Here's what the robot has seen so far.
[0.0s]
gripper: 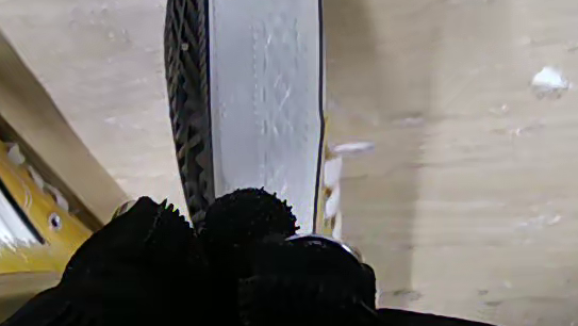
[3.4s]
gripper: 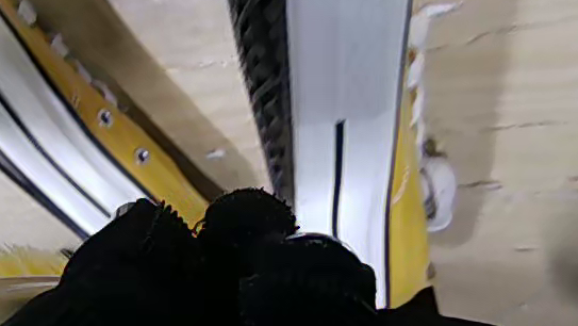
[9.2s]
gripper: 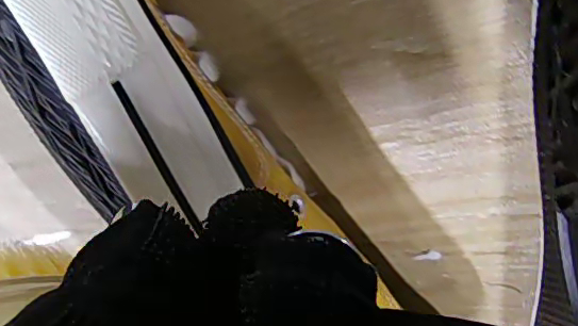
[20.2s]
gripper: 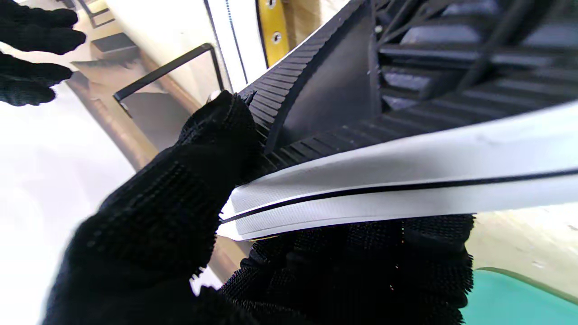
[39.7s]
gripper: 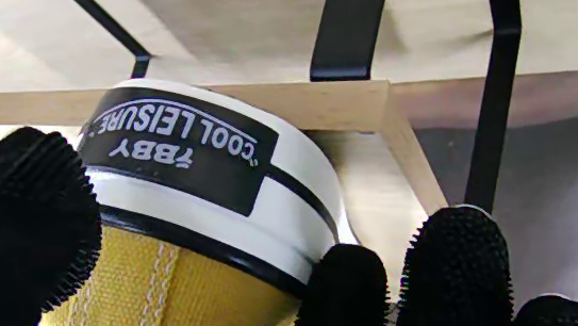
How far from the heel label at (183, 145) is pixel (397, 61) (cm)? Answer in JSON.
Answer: {"estimate_cm": 30.5}
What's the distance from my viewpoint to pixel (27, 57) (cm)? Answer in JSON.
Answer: {"estimate_cm": 55.0}
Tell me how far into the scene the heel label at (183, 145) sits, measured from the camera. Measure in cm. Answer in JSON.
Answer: {"estimate_cm": 11.3}
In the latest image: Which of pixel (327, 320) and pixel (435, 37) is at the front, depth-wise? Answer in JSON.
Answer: {"estimate": "pixel (327, 320)"}
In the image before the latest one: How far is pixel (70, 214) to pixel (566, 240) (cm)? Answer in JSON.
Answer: {"estimate_cm": 68.5}
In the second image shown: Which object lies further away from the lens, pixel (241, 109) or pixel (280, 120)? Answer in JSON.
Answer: {"estimate": "pixel (241, 109)"}
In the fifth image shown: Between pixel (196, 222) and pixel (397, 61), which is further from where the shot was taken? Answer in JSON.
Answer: {"estimate": "pixel (397, 61)"}
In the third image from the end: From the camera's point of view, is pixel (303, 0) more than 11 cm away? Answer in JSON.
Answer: {"estimate": true}
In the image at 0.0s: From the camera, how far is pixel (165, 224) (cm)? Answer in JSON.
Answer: {"estimate_cm": 9.2}
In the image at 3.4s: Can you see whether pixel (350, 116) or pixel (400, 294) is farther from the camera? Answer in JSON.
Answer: {"estimate": "pixel (400, 294)"}
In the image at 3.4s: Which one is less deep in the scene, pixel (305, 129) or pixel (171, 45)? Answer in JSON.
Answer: {"estimate": "pixel (305, 129)"}
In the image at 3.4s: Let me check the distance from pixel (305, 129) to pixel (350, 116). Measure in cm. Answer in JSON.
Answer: {"estimate_cm": 1.2}
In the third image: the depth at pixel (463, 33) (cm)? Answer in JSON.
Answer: {"estimate_cm": 16.5}
